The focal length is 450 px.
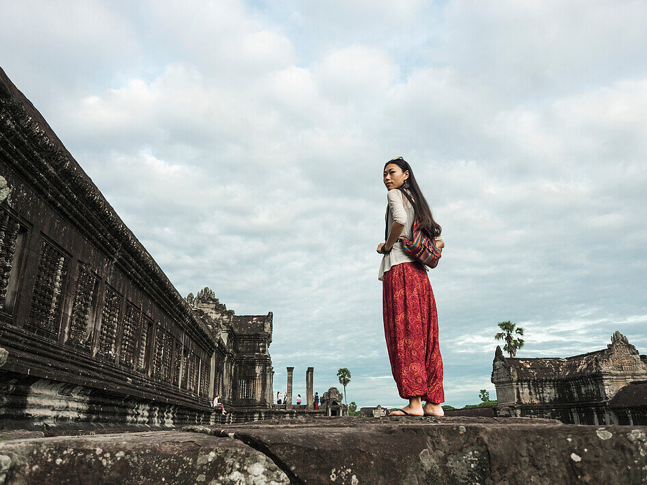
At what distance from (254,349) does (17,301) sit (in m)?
21.5

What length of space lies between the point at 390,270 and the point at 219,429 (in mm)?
1883

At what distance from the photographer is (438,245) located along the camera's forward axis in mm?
3809

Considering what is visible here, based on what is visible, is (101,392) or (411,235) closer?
(411,235)

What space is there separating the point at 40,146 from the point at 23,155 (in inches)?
9.3

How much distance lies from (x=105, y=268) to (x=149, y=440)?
20.0ft

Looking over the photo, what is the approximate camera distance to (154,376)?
1053 cm

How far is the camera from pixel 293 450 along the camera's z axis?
1945 mm

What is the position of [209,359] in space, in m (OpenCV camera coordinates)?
(-4.87, 5.00, 19.17)

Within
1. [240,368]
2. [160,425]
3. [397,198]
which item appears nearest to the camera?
[397,198]

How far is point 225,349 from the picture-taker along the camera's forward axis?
72.1ft

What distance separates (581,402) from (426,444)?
27059mm

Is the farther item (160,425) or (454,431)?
(160,425)

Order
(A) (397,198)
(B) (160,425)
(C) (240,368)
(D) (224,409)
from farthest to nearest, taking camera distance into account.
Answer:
(C) (240,368) > (D) (224,409) > (B) (160,425) > (A) (397,198)

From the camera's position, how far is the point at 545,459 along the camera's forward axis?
6.57 ft

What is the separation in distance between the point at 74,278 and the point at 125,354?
110 inches

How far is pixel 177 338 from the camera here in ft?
42.5

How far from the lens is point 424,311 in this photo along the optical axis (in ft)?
11.7

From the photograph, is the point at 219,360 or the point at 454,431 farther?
the point at 219,360

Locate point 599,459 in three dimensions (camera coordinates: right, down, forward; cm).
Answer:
(123, 97, 198)

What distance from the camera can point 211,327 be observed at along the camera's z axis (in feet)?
65.6

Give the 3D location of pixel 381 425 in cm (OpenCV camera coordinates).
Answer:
(33, 105, 256)

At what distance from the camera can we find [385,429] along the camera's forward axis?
213 cm
